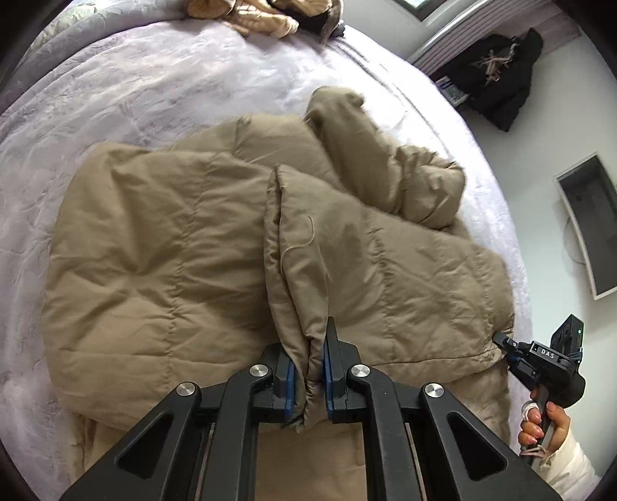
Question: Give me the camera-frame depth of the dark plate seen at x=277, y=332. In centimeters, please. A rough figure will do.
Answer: This photo doesn't show any dark plate.

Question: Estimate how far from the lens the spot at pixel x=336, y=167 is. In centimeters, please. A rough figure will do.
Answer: Roughly 19 cm

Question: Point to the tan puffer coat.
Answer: x=162, y=246

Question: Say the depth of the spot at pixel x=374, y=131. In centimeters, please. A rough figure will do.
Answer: Roughly 19 cm

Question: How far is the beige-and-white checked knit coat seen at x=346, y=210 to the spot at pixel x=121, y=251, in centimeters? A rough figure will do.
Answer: I don't see a beige-and-white checked knit coat.

